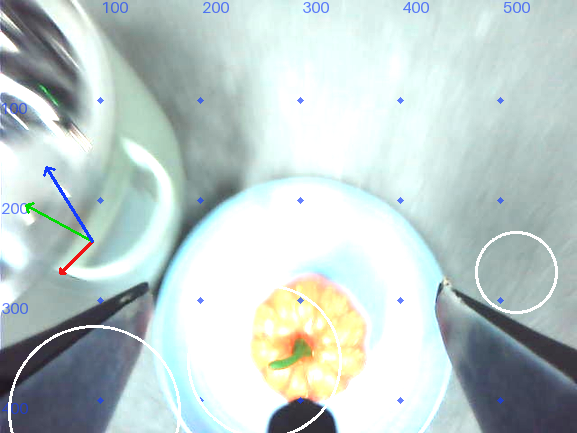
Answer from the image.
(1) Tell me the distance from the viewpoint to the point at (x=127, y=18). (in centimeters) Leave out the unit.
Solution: 38.3
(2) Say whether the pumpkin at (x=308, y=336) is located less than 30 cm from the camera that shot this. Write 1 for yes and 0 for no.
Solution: 1
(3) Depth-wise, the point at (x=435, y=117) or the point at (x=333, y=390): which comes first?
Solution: point at (x=333, y=390)
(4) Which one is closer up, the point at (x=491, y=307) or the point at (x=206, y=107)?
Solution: point at (x=491, y=307)
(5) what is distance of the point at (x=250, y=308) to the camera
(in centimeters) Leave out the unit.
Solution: 30.4
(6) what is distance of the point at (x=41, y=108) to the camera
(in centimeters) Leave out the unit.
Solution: 31.5
